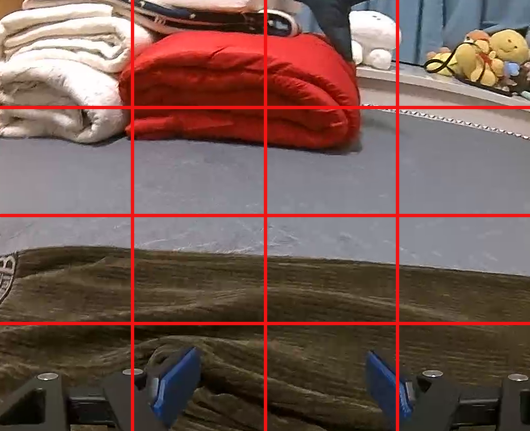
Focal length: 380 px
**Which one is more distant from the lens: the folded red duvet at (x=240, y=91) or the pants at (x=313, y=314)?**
The folded red duvet.

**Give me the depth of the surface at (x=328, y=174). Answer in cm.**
Approximately 74.5 centimeters.

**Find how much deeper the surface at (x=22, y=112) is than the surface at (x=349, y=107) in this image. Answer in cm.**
Approximately 19.3 centimeters.

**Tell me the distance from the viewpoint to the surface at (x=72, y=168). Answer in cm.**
Approximately 79.4 centimeters.

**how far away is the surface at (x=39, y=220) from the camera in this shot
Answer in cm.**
Approximately 57.8 centimeters.

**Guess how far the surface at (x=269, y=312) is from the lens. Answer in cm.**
Approximately 33.7 centimeters.

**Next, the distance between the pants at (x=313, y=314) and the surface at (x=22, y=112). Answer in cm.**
Approximately 113.3 centimeters.

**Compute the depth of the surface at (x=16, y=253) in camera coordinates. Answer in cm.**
Approximately 41.7 centimeters.

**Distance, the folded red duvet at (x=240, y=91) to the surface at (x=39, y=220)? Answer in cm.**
Approximately 49.6 centimeters.

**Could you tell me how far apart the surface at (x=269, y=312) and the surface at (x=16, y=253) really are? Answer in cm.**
Approximately 33.4 centimeters.

